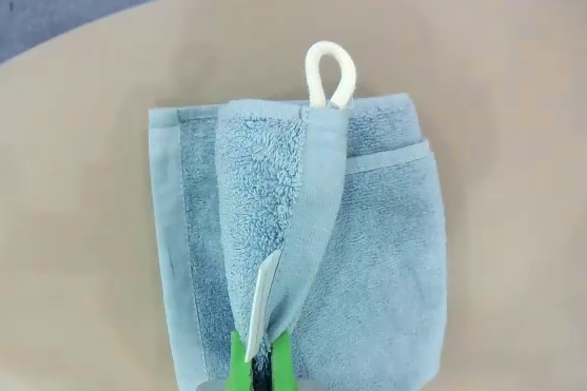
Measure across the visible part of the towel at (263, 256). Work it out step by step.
True size: about 16.1 cm
Endpoints: (159, 260), (445, 251)
Size in the image = sqrt((445 - 159)^2 + (260 - 251)^2) = 286 px
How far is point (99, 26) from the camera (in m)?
0.20
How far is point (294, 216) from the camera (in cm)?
12.8
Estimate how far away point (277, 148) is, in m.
0.13
